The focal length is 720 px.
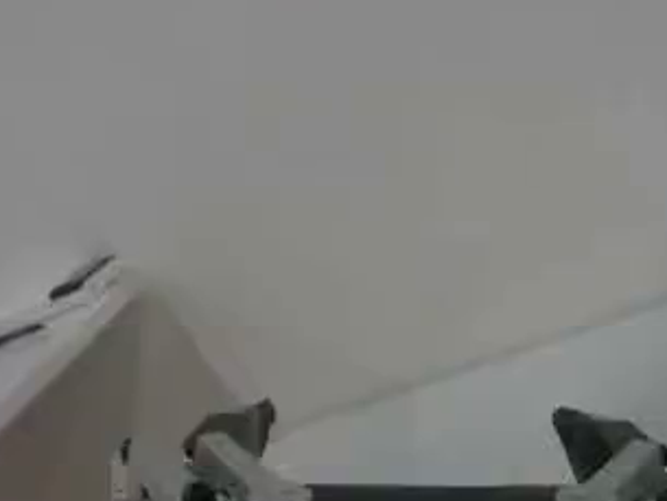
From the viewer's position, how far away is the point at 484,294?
67.9 centimetres

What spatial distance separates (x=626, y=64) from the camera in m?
0.606

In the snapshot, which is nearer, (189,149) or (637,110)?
(637,110)

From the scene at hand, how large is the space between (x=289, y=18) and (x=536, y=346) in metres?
0.378

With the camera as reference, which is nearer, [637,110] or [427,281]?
[637,110]

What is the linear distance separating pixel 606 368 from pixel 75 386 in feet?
1.680

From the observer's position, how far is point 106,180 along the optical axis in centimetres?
68.0

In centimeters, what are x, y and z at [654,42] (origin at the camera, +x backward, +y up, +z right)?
(-59.8, 17.8, 27.7)

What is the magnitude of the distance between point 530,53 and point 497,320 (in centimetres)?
24.9

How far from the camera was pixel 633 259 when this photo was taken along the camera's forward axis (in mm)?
654

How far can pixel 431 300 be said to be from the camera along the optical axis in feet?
2.252

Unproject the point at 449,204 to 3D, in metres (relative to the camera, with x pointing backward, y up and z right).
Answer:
(-0.658, 0.042, 0.108)

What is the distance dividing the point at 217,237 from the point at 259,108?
0.421ft

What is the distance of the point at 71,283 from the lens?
2.140 feet

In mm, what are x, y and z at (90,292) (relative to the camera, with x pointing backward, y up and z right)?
(-638, -36, -208)

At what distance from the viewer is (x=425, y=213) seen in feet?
2.172

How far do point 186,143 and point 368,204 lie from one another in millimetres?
174

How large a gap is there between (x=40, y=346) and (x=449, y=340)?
360 millimetres

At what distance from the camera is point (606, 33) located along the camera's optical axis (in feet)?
1.971

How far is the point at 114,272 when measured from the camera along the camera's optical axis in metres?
0.678

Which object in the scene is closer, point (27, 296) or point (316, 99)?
point (316, 99)
